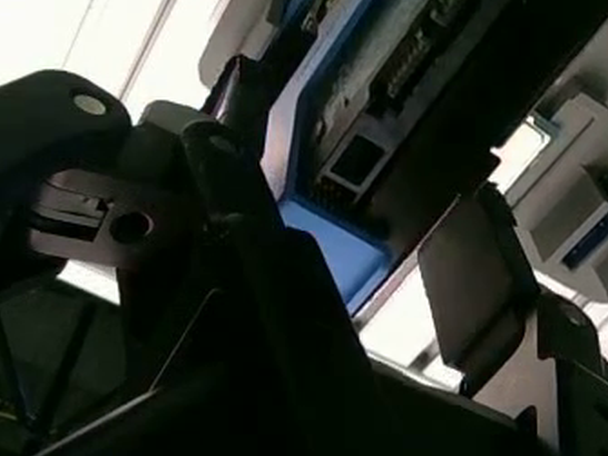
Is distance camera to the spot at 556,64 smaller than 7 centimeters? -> Nope.
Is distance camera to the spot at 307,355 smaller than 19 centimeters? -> Yep.
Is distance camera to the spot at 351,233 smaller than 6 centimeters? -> Nope.
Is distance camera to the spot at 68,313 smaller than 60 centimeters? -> Nope.
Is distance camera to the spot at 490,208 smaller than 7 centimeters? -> Nope.
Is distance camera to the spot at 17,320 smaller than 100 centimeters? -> Nope.
